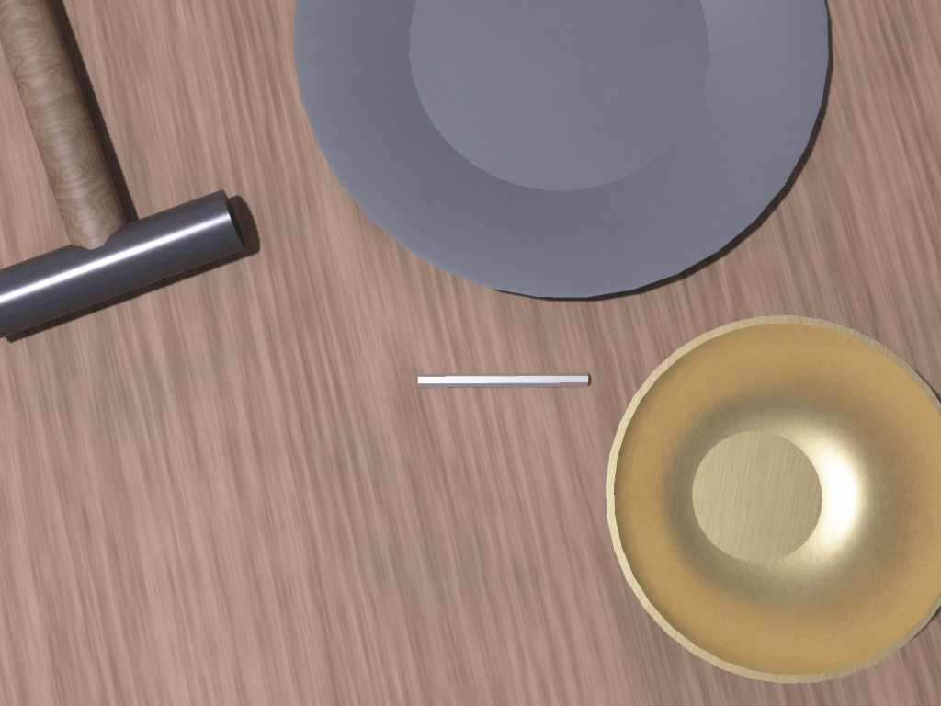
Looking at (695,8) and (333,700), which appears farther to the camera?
(695,8)

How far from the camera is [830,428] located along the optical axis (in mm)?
503

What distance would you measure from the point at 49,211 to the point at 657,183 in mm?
262

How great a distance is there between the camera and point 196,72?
0.528 meters

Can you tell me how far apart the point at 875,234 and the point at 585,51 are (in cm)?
14.8

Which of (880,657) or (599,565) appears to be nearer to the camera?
(880,657)

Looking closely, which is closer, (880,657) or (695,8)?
(880,657)

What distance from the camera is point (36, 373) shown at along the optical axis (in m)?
0.512

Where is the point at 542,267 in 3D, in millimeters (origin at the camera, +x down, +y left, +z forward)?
(-35, -30, 504)

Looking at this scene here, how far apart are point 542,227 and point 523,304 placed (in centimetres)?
3.4

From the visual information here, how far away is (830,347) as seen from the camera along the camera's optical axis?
478 mm

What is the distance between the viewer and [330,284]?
20.37 inches

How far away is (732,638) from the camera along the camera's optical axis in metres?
0.474

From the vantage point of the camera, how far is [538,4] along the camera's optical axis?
0.529m

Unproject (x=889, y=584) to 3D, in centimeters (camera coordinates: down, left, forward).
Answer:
(9.1, -16.6, 47.7)

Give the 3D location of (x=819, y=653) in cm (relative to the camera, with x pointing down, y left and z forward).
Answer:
(11.6, -13.4, 46.5)

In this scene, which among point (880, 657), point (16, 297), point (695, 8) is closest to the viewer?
point (880, 657)

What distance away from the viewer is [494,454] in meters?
0.509

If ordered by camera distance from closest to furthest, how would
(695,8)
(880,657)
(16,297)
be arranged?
(880,657) < (16,297) < (695,8)

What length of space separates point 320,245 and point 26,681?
8.56 inches

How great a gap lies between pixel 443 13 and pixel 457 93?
3.7 cm

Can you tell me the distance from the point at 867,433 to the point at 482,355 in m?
0.162

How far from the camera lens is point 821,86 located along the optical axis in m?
0.512
